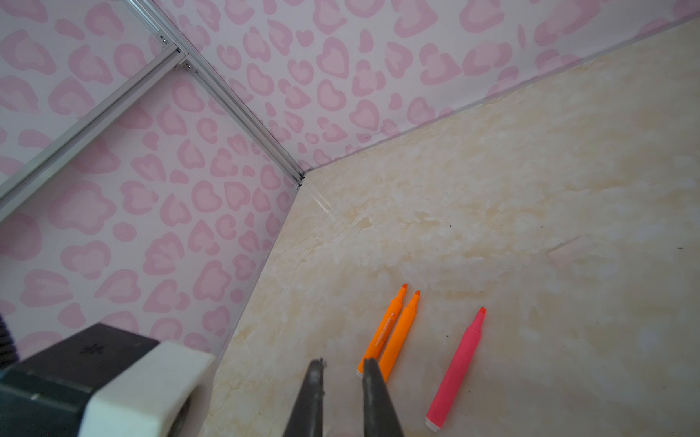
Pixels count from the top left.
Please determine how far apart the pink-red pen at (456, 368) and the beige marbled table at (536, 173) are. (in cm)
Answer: 25.2 centimetres
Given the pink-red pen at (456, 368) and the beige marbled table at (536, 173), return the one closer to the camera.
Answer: The closer one is the pink-red pen.
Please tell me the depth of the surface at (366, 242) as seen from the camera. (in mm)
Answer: It's roughly 458 millimetres from the lens.
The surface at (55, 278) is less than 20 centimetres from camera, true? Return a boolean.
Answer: False
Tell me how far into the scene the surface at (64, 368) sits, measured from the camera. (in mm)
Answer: Estimated at 66 millimetres.
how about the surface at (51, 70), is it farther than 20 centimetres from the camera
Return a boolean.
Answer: True
